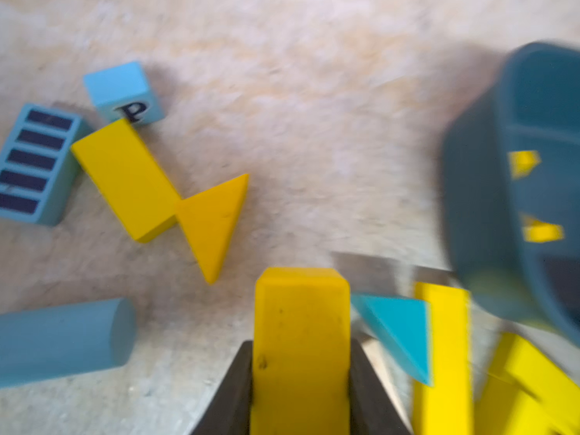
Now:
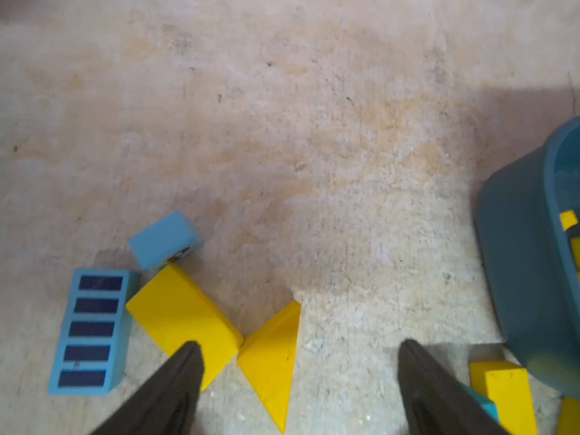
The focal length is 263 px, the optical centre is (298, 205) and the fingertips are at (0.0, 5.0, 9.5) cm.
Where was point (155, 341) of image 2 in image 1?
[96, 185]
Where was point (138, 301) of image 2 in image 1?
[84, 144]
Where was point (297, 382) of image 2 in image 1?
[237, 264]
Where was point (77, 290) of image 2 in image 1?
[23, 121]
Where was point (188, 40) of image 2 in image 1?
out of view
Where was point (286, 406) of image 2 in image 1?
[217, 258]
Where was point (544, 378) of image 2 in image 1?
[484, 299]
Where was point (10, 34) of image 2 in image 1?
out of view
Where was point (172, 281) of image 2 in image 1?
[123, 135]
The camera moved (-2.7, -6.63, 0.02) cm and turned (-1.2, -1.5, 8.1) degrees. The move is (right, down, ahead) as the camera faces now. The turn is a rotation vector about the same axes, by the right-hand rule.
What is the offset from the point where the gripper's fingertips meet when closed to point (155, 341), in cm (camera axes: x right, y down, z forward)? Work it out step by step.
Same point in image 1: (96, 185)
Lens distortion: small
Corrected for the turn = (96, 185) rotated by (1.2, 1.5, -8.1) degrees = (105, 208)
Shift in y = 208 − 341 = -133 px
Pixels from centre = 208 − 205 = 3 px
Depth = (focal length × move down − pixels from centre × move ahead) ÷ shift = (263 × (-6.63) − 3 × 0.02) ÷ (-133) = (-1743.69 − 0.06) ÷ (-133) = -1743.75 ÷ (-133) = 13.1 cm
Right of the camera ≈ -7.1 cm
Down from the camera ≈ 6.4 cm
Offset = (right, down, depth) − fingertips = (-7.1, 6.4, 13.1) − (0.0, 5.0, 9.5) = (-7.1, 1.4, 3.6) cm
Is that point where the fingertips would close? no
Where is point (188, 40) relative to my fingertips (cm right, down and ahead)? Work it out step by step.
Same point in image 1: out of view, so can't triangulate
Depth by eye ≈ 19.9 cm
Right of the camera ≈ -8.4 cm
Down from the camera ≈ -11.8 cm
Offset = (right, down, depth) − fingertips = (-8.4, -11.8, 19.9) − (0.0, 5.0, 9.5) = (-8.4, -16.8, 10.4) cm
Is that point where the fingertips would close? no
